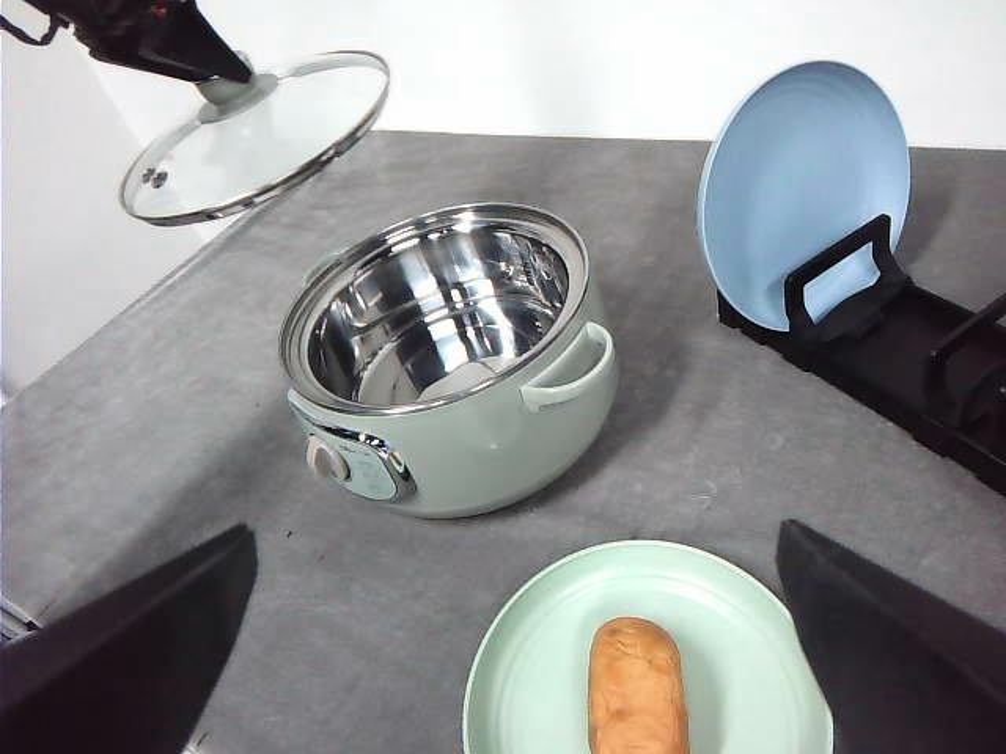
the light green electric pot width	22.7 cm
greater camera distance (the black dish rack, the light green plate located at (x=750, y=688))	The black dish rack
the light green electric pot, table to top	13.5 cm
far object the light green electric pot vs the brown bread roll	The light green electric pot
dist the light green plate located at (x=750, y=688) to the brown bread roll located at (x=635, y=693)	7.5 cm
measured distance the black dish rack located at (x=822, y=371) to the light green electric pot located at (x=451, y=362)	30.1 cm
